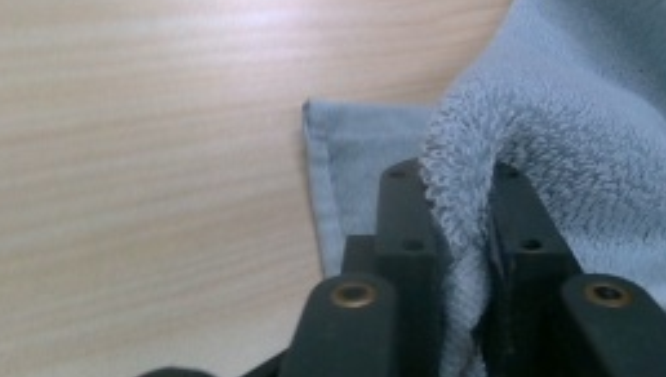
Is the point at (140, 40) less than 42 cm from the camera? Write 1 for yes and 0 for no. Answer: 1
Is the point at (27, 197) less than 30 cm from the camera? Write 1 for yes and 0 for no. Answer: 1
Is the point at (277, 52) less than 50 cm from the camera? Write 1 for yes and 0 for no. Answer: 1
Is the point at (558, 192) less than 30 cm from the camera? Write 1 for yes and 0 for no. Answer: 1
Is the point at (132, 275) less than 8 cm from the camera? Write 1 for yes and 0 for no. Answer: 0
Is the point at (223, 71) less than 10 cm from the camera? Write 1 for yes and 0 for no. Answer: 0
